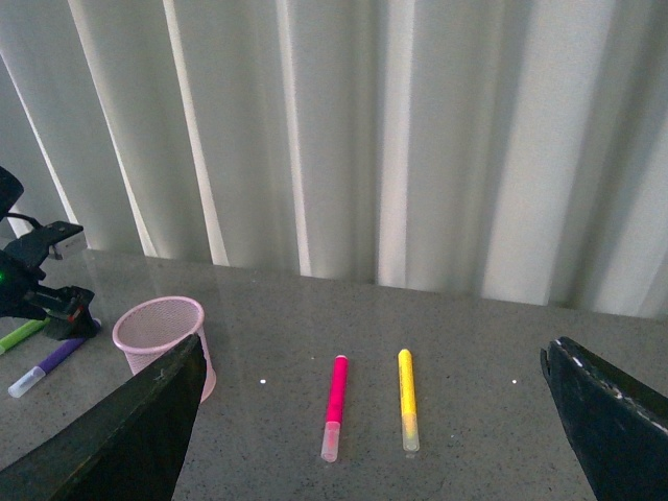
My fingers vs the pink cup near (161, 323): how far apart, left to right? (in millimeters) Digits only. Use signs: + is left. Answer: 209
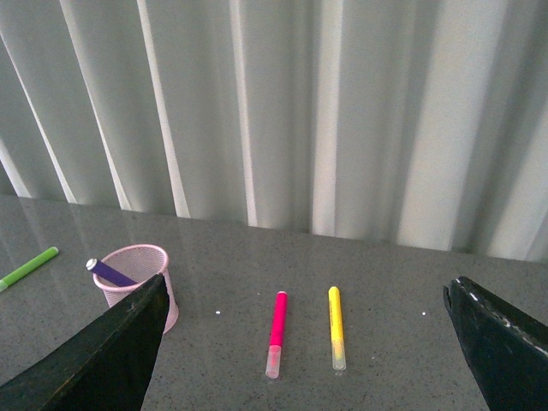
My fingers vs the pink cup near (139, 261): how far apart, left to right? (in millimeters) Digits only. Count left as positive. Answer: 199
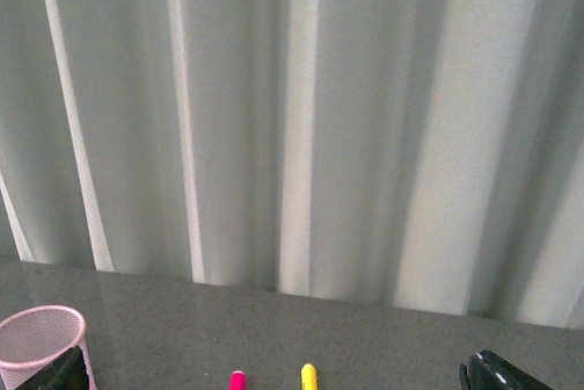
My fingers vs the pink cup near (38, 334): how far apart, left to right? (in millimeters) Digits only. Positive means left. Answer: 209
